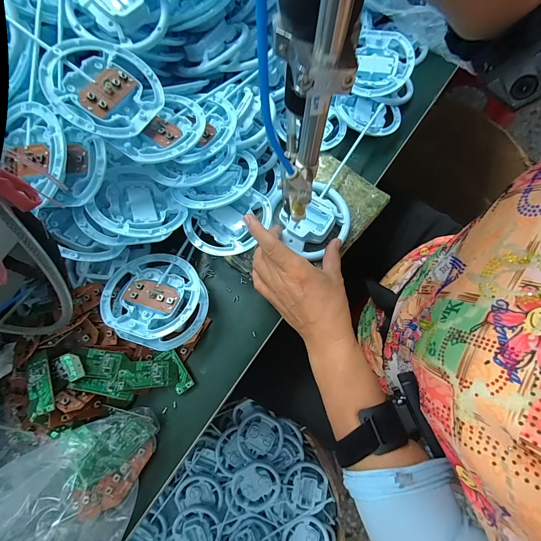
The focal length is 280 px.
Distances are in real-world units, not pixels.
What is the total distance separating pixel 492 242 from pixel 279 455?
664 mm

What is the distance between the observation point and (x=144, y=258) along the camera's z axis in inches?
13.42

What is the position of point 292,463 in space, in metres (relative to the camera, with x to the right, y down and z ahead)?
(0.053, 0.453, 0.661)

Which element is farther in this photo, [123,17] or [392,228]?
[392,228]

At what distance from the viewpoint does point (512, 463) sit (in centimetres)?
14.3

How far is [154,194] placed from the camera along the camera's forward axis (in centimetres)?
34.1

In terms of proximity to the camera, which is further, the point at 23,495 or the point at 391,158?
the point at 391,158

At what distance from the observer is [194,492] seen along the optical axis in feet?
2.099

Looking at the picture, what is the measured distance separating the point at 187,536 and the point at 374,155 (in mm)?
832

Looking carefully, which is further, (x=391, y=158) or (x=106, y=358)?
(x=391, y=158)

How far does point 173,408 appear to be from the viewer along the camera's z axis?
12.94 inches

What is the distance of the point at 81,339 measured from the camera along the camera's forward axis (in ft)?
1.022

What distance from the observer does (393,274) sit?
42.9cm

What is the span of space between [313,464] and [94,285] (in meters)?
0.621

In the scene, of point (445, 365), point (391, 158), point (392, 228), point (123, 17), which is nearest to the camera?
point (445, 365)

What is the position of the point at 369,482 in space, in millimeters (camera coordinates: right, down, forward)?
(82, 176, 236)

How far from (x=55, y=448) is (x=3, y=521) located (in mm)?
61

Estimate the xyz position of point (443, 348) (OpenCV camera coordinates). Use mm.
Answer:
(117, 53, 191)

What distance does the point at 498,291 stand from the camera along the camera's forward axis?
0.179 m

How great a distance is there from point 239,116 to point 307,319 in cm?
25.5

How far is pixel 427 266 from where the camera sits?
0.341m

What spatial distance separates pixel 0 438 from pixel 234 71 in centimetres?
50.0

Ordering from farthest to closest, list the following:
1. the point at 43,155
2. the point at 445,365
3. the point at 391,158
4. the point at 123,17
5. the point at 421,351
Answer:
the point at 391,158, the point at 123,17, the point at 43,155, the point at 421,351, the point at 445,365
